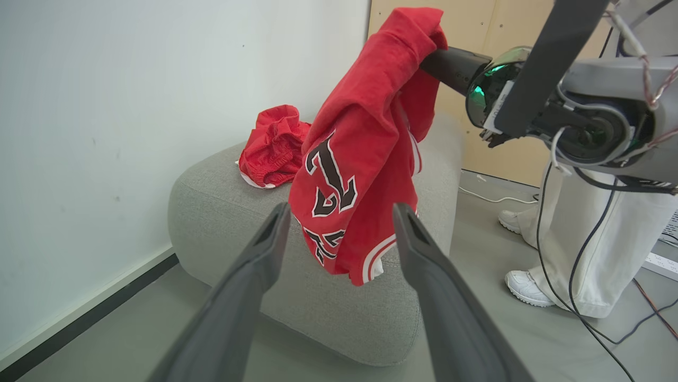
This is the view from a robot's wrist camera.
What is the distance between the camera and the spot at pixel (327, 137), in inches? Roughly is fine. 9
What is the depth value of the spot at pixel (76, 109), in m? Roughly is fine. 0.42
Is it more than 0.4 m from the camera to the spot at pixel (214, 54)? Yes
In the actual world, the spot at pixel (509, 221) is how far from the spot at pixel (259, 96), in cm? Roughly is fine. 104
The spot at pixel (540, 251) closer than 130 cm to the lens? Yes
